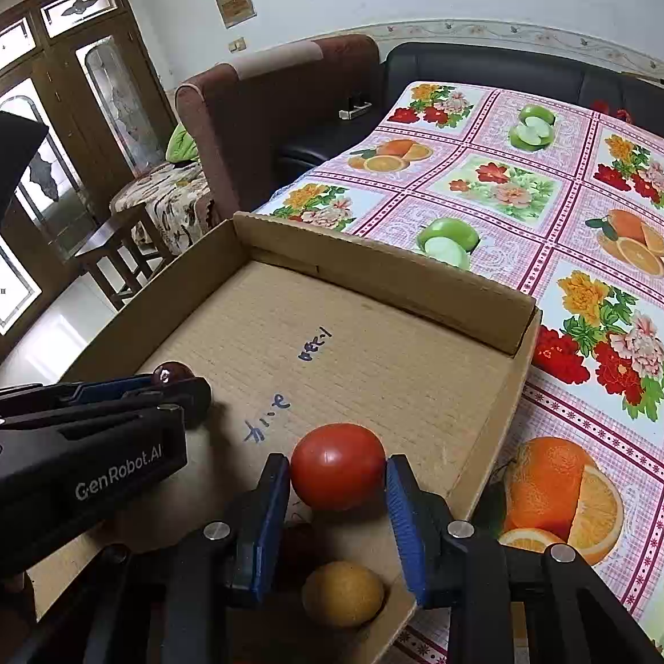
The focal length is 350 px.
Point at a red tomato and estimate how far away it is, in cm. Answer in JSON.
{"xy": [338, 466], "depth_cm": 11.4}
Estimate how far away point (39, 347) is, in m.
1.837
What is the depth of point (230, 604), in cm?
6.3
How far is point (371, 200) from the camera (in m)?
0.264
